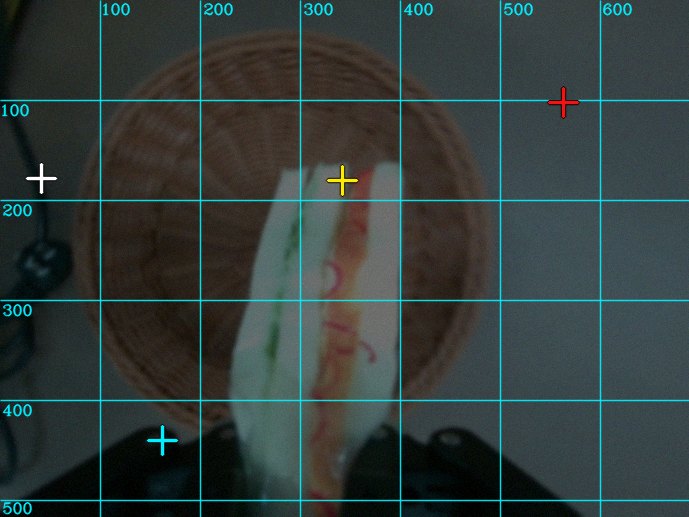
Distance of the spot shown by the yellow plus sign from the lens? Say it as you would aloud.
seven inches
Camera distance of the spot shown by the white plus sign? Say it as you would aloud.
fourteen inches
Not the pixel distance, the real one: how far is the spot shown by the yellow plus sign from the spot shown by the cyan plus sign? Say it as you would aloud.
four inches
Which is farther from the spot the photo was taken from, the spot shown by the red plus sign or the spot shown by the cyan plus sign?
the spot shown by the red plus sign
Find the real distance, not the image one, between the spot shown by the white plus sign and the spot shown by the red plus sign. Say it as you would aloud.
seventeen inches
